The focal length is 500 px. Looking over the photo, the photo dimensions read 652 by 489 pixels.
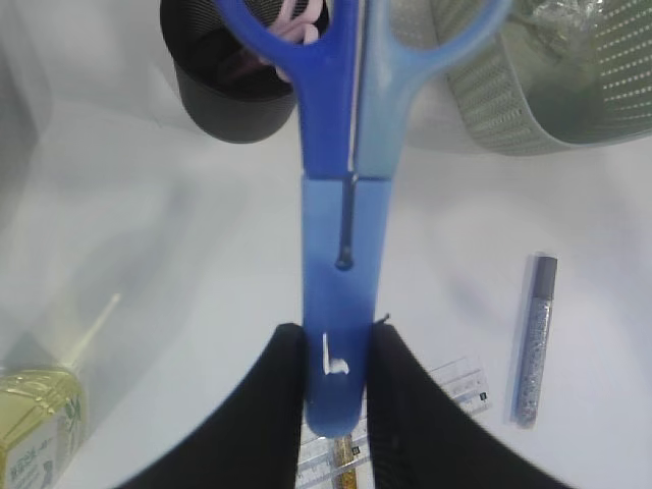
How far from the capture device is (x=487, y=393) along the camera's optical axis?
37.8cm

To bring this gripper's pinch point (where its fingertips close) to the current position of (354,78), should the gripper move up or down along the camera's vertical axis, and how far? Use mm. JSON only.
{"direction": "up", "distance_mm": 58}

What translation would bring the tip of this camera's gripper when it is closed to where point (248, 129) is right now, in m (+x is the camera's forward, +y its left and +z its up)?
(0.193, 0.051, 0.093)

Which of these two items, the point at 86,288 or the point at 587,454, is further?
the point at 587,454

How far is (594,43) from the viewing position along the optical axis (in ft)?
1.274

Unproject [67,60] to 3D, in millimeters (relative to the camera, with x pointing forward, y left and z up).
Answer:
(328, 168, 109)

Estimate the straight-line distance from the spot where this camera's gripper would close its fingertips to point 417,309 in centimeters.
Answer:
26.0

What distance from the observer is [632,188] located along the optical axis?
1.360ft

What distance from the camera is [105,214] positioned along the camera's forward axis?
0.328 meters

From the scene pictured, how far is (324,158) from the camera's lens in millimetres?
97

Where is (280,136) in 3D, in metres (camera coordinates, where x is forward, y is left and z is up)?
(0.356, 0.032, 0.065)

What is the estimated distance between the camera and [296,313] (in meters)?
0.351

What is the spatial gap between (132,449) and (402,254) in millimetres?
223

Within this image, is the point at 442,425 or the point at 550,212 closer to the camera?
the point at 442,425

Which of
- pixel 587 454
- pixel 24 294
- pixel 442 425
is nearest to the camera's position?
pixel 442 425

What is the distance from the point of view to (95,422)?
1.054 feet

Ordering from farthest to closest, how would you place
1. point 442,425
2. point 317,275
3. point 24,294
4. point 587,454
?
1. point 587,454
2. point 24,294
3. point 317,275
4. point 442,425

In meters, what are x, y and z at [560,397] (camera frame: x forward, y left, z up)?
(0.391, -0.181, -0.131)

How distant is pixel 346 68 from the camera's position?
89 millimetres

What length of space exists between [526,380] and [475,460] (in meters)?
0.347

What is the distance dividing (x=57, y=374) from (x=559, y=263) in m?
0.364

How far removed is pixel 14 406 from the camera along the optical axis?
0.246 m

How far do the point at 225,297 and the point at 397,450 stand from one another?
276mm

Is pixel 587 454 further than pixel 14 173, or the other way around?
pixel 587 454

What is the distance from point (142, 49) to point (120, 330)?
18.7 cm

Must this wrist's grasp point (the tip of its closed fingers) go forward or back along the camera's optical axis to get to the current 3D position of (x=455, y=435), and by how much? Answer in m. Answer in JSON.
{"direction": "back", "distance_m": 0.046}

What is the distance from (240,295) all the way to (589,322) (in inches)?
10.77
